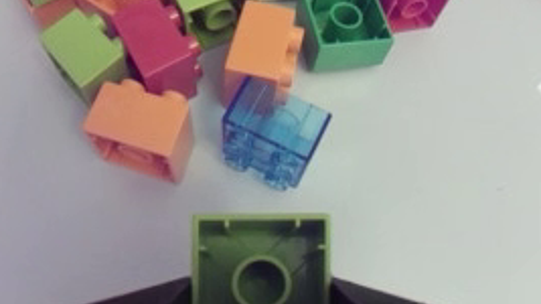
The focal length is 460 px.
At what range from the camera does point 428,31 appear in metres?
0.207

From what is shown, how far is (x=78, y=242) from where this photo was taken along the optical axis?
0.159m

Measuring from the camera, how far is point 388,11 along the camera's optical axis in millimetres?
184

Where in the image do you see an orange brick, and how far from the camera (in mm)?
(136, 130), 143 mm

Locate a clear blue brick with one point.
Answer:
(276, 130)

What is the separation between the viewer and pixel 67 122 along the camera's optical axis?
0.175m

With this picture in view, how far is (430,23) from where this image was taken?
0.667ft

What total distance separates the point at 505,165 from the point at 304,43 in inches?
4.05

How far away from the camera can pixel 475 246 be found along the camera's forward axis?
171 millimetres

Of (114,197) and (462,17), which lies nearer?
(114,197)

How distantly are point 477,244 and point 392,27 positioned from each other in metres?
0.102

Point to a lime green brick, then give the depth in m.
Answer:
[260,276], 0.101 m

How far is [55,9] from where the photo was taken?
6.86 inches

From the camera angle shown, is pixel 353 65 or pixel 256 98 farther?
pixel 353 65

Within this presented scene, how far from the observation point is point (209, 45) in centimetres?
18.9

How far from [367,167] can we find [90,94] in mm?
108

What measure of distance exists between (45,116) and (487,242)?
189 mm

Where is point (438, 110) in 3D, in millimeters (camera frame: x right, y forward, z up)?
(73, 191, 18)

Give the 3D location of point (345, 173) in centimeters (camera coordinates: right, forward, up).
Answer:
(2.9, 17.7, -0.8)

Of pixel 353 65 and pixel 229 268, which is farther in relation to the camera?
pixel 353 65
